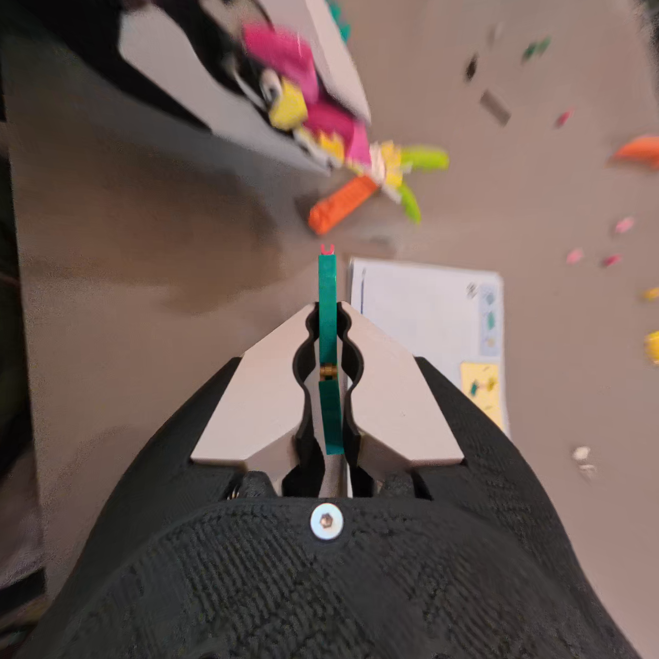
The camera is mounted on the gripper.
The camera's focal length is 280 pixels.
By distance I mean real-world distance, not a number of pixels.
The direct distance between pixel (x=17, y=165) and pixel (x=646, y=479) works out to 20.3 inches.
The direct distance between pixel (x=291, y=335) and pixel (x=82, y=504) works out to 6.2 inches.
The direct distance between pixel (x=250, y=351) and pixel (x=642, y=512) works out to 14.1 inches.
From where the picture was taken, pixel (x=443, y=591) is about 1.7 inches away.
